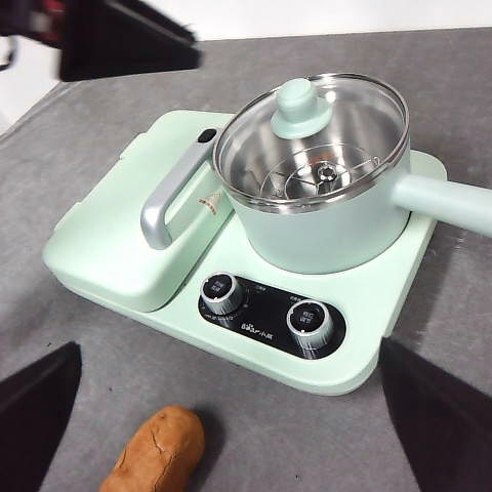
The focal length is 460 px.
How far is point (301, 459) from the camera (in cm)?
35.6
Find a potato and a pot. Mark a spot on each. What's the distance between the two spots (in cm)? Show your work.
Potato: at (156, 461), depth ≈ 34.2 cm
Pot: at (311, 161), depth ≈ 36.8 cm
Gap across the image ≈ 25.6 cm
Depth gap = 36.8 - 34.2 = 2.6 cm
Distance = sqrt(gap across the image^2 + depth gap^2) = sqrt(25.6^2 + 2.6^2) = 25.7 cm
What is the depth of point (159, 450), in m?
0.348
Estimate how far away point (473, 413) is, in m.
0.083
